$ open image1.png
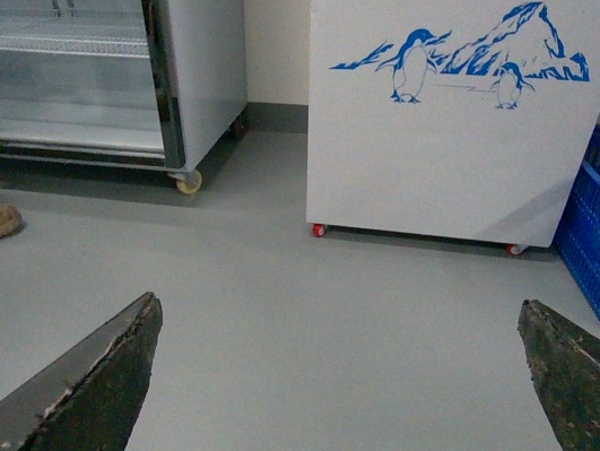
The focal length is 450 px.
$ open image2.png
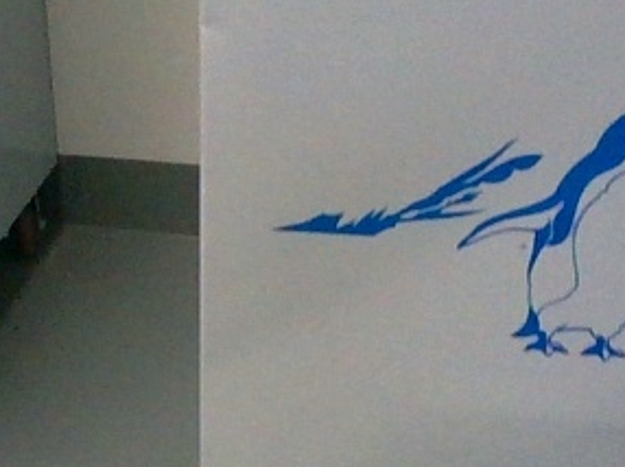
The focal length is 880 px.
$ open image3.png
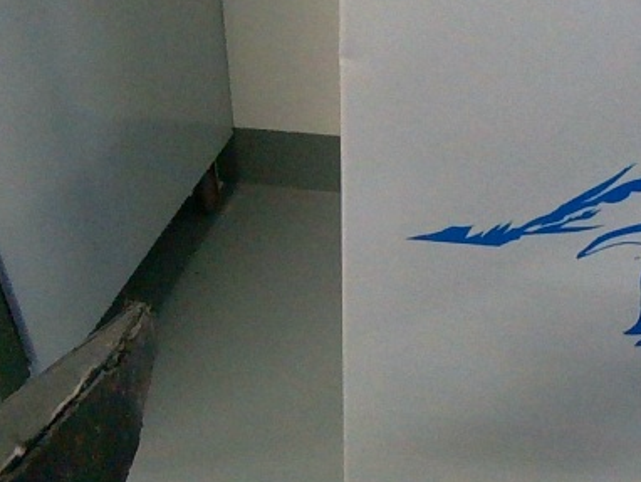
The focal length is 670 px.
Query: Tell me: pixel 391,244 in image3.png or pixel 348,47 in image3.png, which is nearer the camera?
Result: pixel 348,47 in image3.png
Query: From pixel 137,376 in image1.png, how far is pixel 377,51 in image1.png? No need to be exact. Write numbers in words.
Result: thirty inches
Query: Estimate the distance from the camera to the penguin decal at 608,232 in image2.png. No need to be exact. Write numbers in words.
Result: fourteen inches
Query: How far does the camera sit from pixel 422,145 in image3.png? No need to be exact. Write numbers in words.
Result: thirteen inches
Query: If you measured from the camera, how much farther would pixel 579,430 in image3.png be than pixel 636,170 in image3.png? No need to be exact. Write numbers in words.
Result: four inches
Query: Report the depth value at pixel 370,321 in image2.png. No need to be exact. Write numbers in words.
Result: sixteen inches
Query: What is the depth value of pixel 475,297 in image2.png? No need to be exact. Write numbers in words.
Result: fifteen inches
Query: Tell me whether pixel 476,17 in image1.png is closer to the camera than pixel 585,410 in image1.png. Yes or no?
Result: no
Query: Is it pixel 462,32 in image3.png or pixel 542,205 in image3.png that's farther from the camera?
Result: pixel 542,205 in image3.png
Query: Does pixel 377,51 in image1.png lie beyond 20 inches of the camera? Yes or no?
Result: yes
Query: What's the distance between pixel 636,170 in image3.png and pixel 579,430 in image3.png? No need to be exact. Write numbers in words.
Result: seven inches
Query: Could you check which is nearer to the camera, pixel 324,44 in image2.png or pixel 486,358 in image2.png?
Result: pixel 324,44 in image2.png
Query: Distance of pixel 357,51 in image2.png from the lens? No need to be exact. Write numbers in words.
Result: thirteen inches
